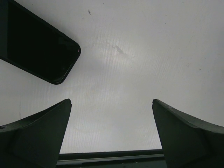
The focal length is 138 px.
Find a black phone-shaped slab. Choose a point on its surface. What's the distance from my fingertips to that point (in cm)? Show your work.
Where the fingertips would meet: pixel (112, 102), depth ≈ 14.9 cm
Black phone-shaped slab: pixel (35, 45), depth ≈ 18.6 cm
Forward = object depth - fingertip depth = 18.6 - 14.9 = 3.7 cm
Right of the fingertips ≈ -10.6 cm
Down from the fingertips ≈ -7.3 cm
Straight-line distance = sqrt(forward^2 + right^2 + down^2) = sqrt(3.7^2 + (-10.6)^2 + (-7.3)^2) = 13.4 cm
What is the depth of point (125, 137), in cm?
31.3
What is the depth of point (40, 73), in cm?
20.1
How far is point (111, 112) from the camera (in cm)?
27.8
